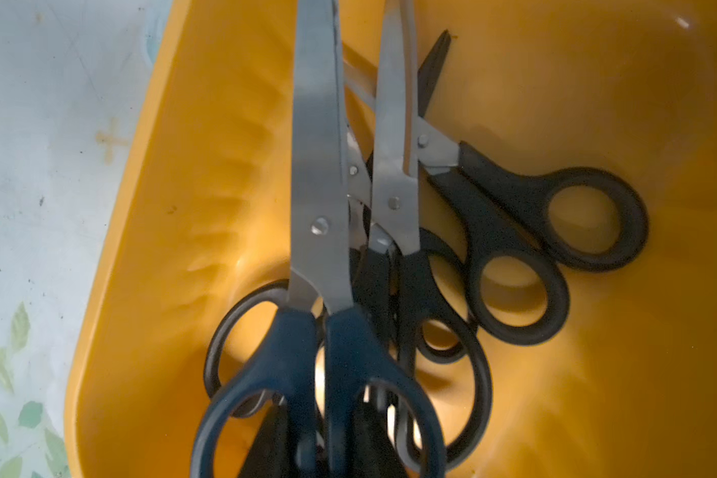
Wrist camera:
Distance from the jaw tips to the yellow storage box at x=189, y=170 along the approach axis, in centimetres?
Approximately 5.6 centimetres

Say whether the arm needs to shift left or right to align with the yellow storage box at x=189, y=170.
Left

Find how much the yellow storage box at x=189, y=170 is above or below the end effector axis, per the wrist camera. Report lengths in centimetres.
4.7 centimetres up

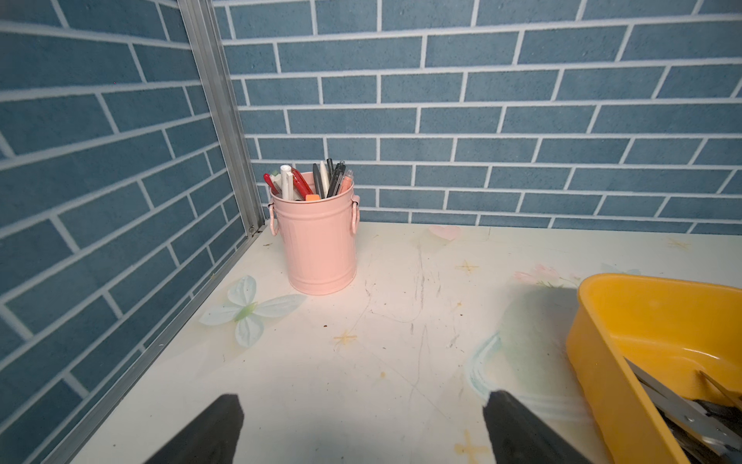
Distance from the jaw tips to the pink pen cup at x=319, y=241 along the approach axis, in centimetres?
Approximately 19.8 centimetres

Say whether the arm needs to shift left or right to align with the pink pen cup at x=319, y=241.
Left

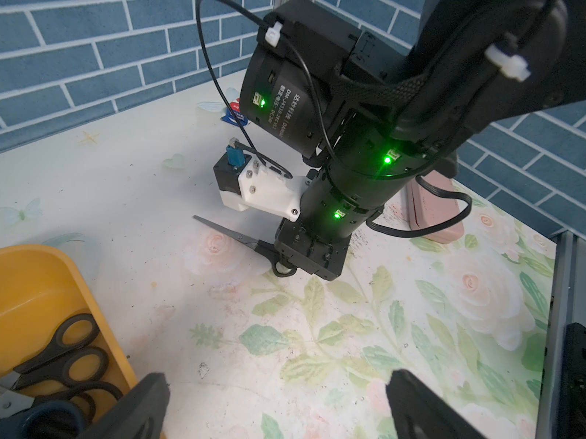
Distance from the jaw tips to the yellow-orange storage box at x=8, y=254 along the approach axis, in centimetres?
Approximately 11.4 centimetres

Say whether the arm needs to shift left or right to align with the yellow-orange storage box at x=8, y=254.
Left

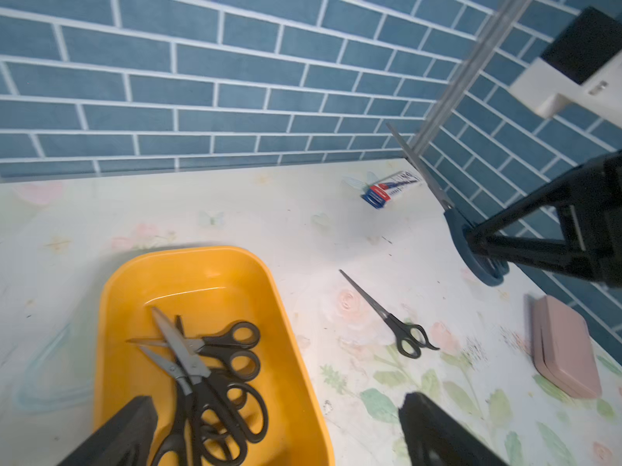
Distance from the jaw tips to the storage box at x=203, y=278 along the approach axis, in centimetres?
Approximately 20.1 centimetres

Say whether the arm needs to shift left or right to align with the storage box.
Left

